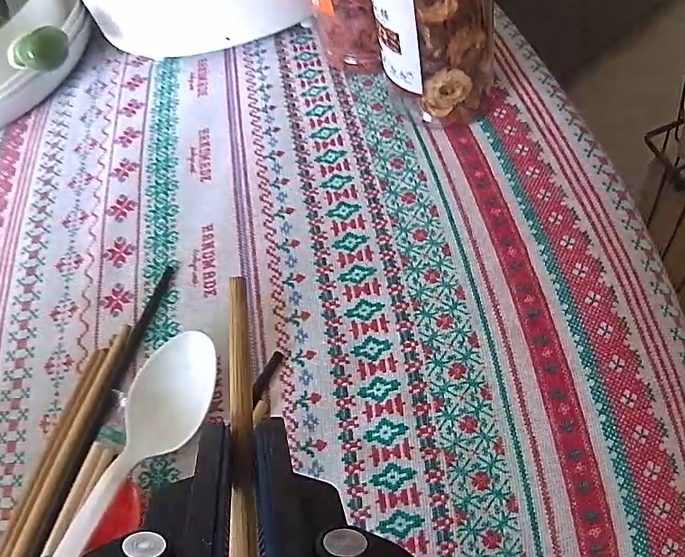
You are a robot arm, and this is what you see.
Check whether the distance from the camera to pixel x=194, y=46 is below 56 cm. Yes.
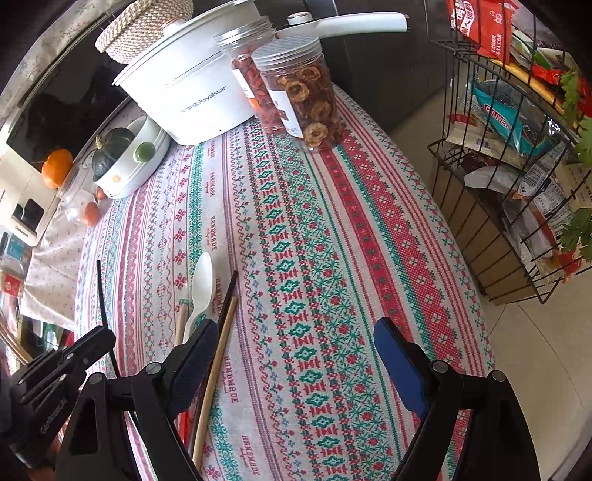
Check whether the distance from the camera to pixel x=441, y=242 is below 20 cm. Yes.
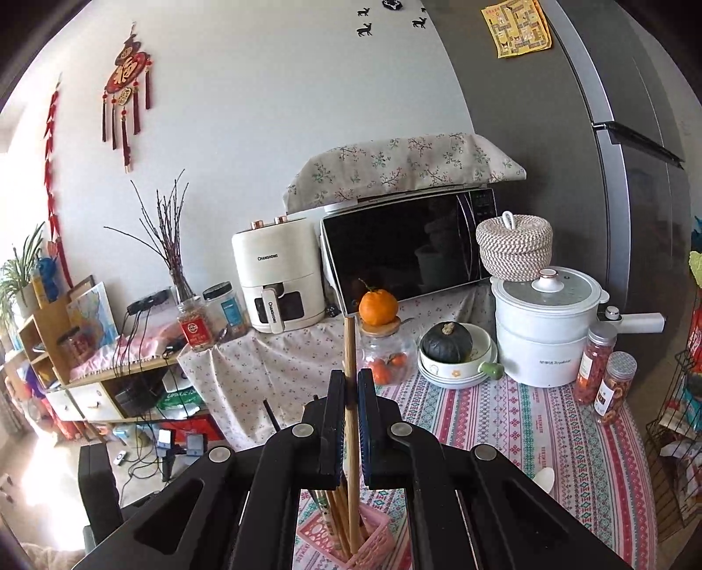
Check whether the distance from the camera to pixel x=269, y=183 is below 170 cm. Yes.
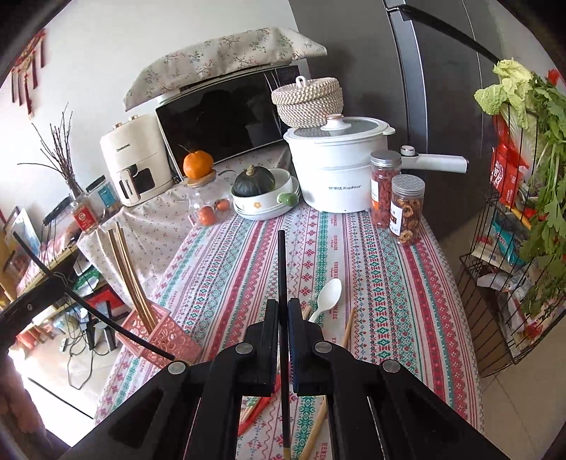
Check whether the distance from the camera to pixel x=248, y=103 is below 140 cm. Yes.
